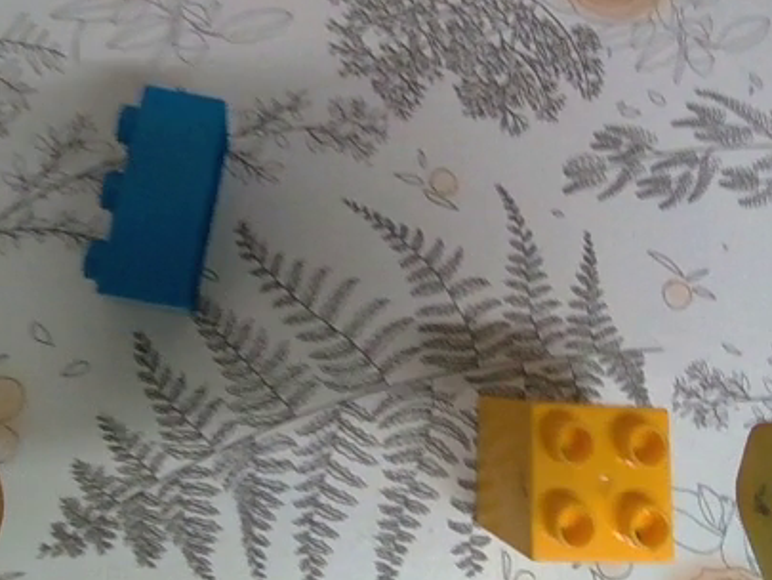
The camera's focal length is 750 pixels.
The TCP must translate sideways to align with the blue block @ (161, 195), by 4.4 cm to the left.
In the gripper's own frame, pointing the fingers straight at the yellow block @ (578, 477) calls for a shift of 4.5 cm to the right and 4.8 cm down.
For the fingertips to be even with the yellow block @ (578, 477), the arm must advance 4.4 cm.
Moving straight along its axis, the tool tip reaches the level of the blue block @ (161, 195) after 7.7 cm.
